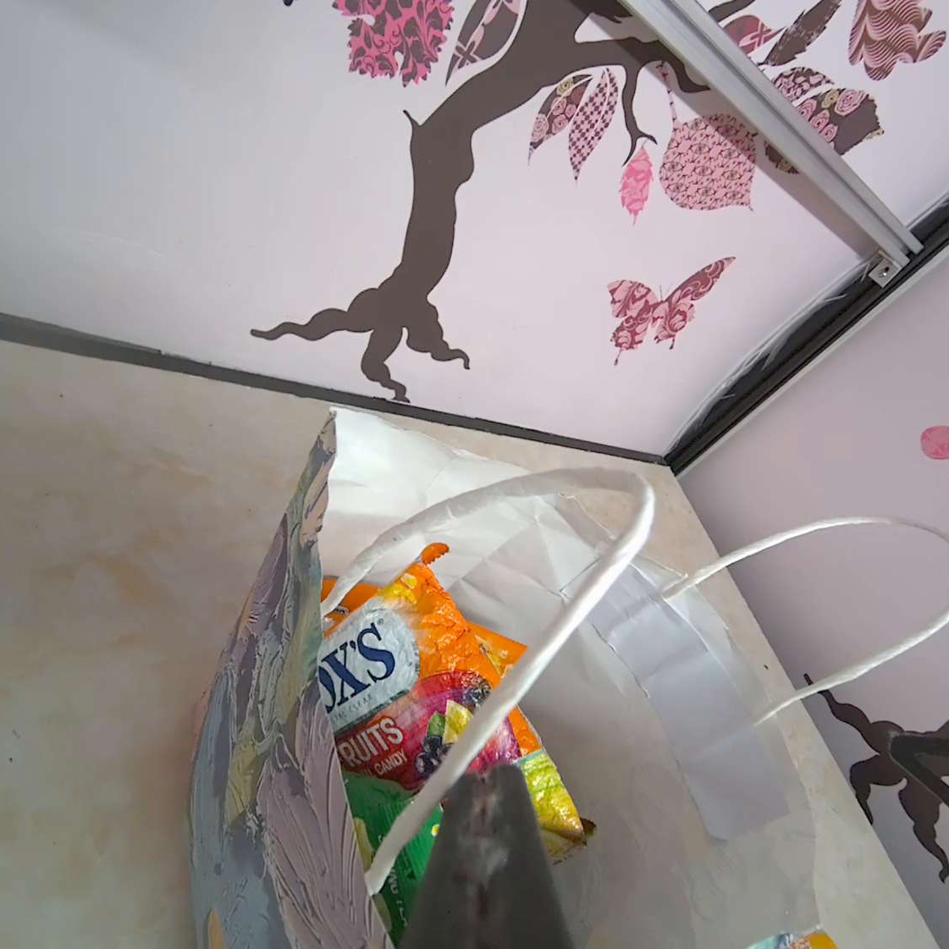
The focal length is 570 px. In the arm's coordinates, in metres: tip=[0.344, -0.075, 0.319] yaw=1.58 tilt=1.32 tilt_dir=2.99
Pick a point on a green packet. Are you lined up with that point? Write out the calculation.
Green packet: pixel (379, 798)
Spot straight below the gripper: (344, 898)
Gap right in the image ≈ 0.024 m
Gap up in the image ≈ 0.039 m
Image right, in the arm's axes = (cos(yaw), sin(yaw)) = (cos(1.58), sin(1.58)) = (-0.009, 1.000)
Image up, in the arm's axes = (-sin(yaw), cos(yaw)) = (-1.000, -0.009)
Move = gap right · image right + gap up · image up = 0.024 · (-0.009, 1.000) + 0.039 · (-1.000, -0.009) = (-0.039, 0.024) m
Goal = tip + move = (0.344, -0.075) + (-0.039, 0.024) = (0.305, -0.051) m
Distance to move = √((-0.039)² + 0.024²) = 0.046 m
Lined up (within 0.02 m)? 0.046 ≥ 0.02, so no
